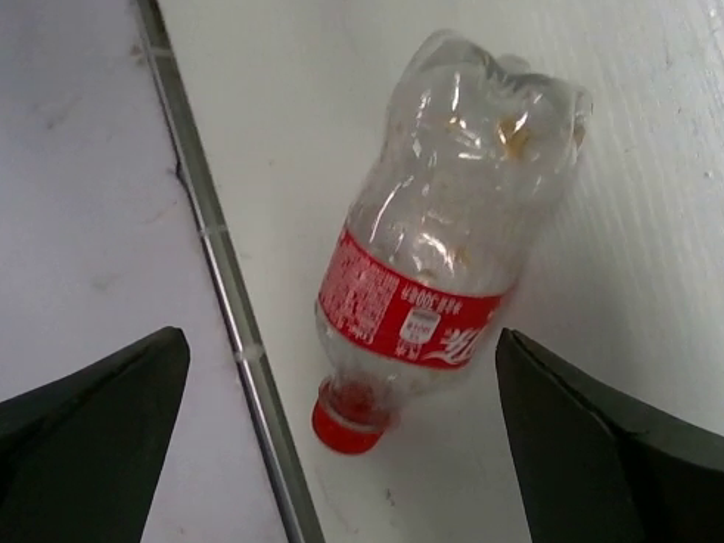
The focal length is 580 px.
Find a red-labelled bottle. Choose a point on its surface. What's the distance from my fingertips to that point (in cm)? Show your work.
Where the fingertips would meet: at (341, 341), depth ≈ 14.9 cm
Red-labelled bottle: at (440, 269), depth ≈ 17.6 cm
Ahead = object depth − fingertip depth = 17.6 − 14.9 = 2.7 cm
Right of the fingertips ≈ 2.9 cm
Down from the fingertips ≈ -1.9 cm
Distance = √(ahead² + right² + down²) = √(2.7² + 2.9² + (-1.9)²) = 4.4 cm
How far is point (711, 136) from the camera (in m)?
0.180
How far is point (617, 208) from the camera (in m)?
0.196
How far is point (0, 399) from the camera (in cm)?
39.6
